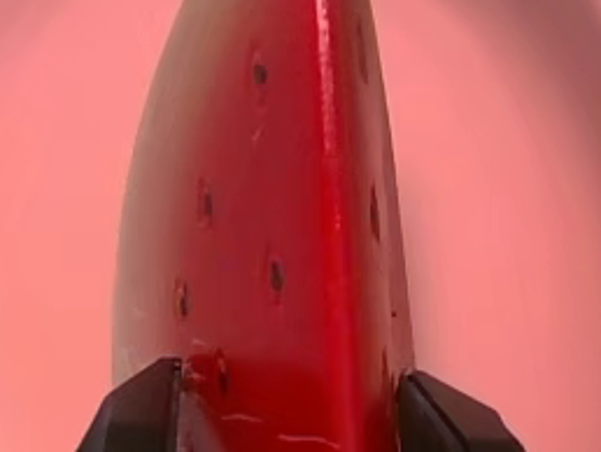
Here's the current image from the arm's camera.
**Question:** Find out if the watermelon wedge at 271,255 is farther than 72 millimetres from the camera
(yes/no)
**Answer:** yes

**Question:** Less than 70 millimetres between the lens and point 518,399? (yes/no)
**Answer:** no

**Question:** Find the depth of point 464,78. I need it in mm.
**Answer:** 162 millimetres

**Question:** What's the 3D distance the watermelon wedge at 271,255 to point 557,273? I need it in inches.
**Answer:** 3 inches

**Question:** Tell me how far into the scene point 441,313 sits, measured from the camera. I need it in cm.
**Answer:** 17 centimetres

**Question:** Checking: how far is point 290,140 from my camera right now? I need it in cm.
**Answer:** 10 centimetres

